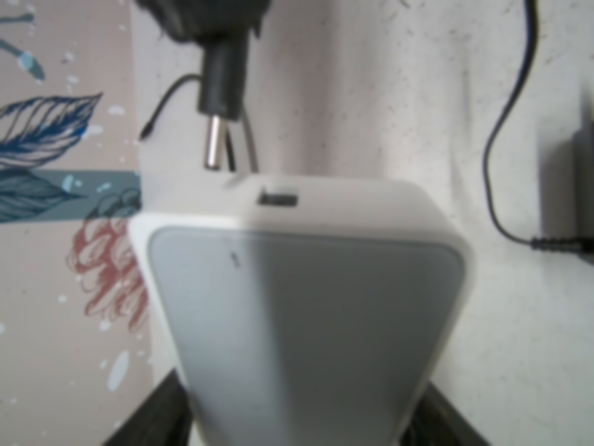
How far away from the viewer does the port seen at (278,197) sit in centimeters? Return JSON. {"estimate_cm": 5.8}
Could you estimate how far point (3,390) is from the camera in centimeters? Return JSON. {"estimate_cm": 38.4}
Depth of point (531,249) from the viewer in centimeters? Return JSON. {"estimate_cm": 11.9}
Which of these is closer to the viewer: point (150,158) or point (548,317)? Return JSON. {"estimate": "point (548,317)"}
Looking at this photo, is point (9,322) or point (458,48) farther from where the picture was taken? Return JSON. {"estimate": "point (9,322)"}
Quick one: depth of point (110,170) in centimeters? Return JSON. {"estimate_cm": 48.5}
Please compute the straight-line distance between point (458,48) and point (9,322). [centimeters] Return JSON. {"estimate_cm": 64.4}
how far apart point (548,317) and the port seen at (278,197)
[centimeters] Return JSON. {"estimate_cm": 14.1}
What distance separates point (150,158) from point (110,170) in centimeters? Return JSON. {"estimate_cm": 11.6}
